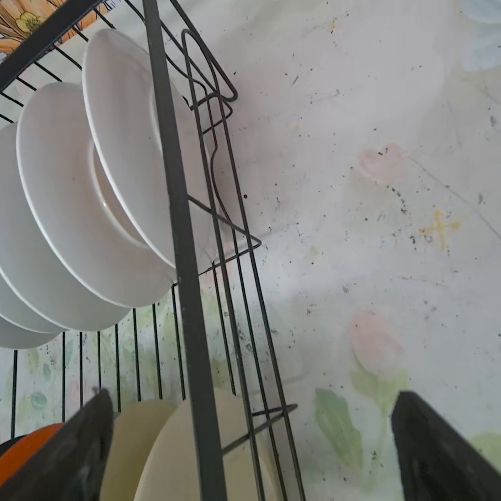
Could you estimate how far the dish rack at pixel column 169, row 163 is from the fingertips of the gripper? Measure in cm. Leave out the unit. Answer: 11.5
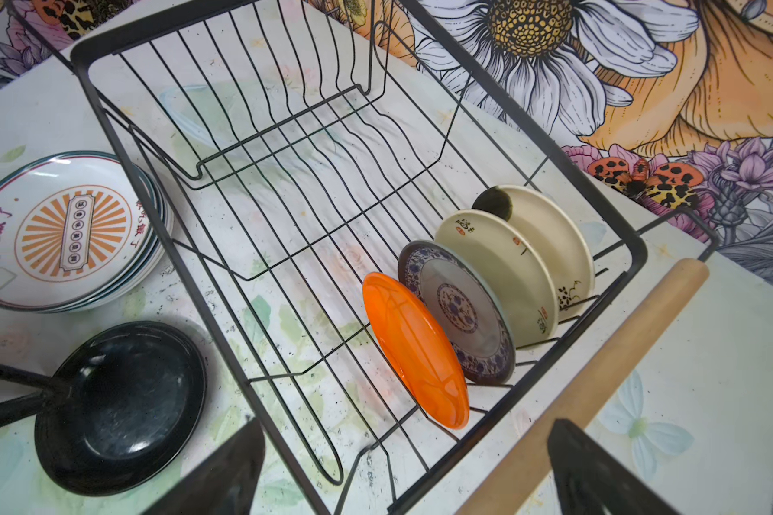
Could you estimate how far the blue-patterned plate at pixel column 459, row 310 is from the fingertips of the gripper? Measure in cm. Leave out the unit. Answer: 20.2
